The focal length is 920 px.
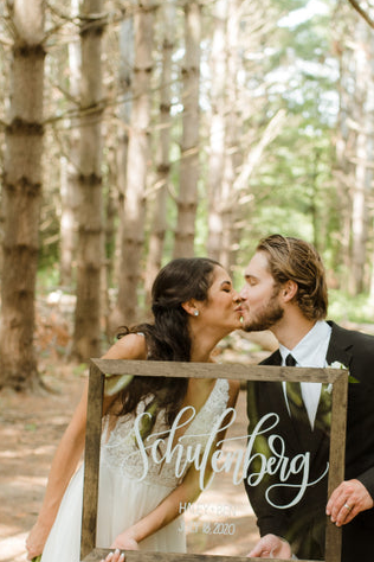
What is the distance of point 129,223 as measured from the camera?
1497 centimetres

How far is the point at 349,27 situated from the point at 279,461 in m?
30.6

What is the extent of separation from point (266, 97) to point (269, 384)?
2915 cm

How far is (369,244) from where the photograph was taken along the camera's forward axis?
50903 millimetres

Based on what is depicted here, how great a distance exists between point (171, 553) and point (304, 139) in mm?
38332

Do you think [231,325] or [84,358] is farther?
[84,358]

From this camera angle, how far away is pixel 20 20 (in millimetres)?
10911

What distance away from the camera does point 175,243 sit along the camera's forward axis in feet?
57.3

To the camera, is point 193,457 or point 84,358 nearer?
point 193,457

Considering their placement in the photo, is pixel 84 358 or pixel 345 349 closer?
pixel 345 349

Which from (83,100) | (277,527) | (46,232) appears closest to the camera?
(277,527)

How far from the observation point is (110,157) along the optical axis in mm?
26696

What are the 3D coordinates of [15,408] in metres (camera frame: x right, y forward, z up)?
(-1.94, 10.51, -1.45)

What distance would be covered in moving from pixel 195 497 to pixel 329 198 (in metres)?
45.2

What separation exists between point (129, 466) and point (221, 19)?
19.6 m

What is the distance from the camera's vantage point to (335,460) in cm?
259

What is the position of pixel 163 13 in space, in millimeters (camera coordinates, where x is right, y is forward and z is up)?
(-492, 21304, 5865)

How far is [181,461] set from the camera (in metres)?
2.85

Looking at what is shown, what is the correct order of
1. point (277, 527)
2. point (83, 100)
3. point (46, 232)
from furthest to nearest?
point (46, 232), point (83, 100), point (277, 527)

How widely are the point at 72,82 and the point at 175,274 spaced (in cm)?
1941

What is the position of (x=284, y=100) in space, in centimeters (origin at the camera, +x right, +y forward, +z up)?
(397, 3826, 724)

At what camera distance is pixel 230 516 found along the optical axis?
110 inches

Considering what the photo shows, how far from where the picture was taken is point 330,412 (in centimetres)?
261
